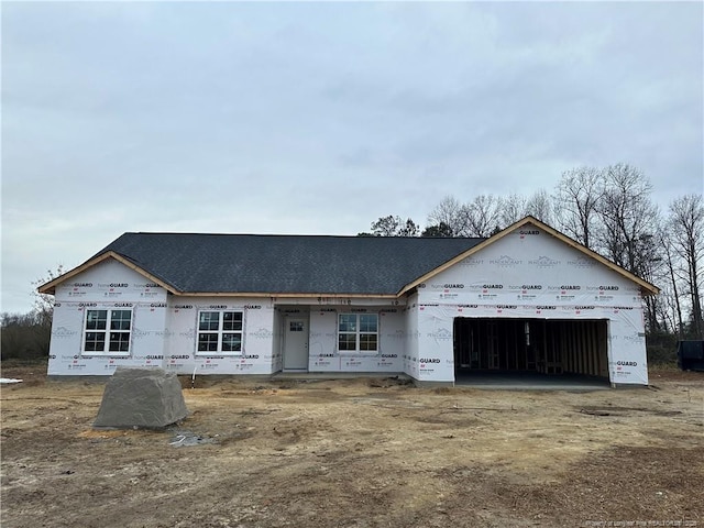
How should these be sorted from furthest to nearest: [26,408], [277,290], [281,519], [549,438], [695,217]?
[695,217] → [277,290] → [26,408] → [549,438] → [281,519]

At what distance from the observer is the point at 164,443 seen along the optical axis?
8500 millimetres

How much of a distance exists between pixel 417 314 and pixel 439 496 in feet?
35.6

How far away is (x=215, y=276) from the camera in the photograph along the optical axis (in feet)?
62.2

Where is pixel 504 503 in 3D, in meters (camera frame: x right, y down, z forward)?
(1.64, 2.57, 5.50)

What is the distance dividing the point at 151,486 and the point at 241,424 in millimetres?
4005

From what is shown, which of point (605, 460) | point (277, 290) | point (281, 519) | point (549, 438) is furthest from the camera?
point (277, 290)

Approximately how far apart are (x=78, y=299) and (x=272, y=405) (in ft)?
29.7

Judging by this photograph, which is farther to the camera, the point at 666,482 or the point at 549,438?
the point at 549,438

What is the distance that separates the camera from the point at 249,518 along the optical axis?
5094mm

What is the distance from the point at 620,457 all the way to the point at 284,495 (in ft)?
16.5

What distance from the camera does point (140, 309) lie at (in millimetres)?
17391

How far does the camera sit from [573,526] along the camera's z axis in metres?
4.85

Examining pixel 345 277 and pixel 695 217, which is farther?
pixel 695 217

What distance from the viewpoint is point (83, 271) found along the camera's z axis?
57.0ft

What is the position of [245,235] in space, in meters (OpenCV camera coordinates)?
(-4.87, -1.29, 23.47)

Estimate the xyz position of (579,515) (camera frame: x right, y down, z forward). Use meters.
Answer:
(2.28, 2.53, 5.14)

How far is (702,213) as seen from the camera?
3406cm

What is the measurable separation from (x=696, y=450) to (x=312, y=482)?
608 centimetres

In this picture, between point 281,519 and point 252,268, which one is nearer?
point 281,519

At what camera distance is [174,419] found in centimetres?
985

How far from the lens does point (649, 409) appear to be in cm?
1249

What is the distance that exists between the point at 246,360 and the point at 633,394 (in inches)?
483
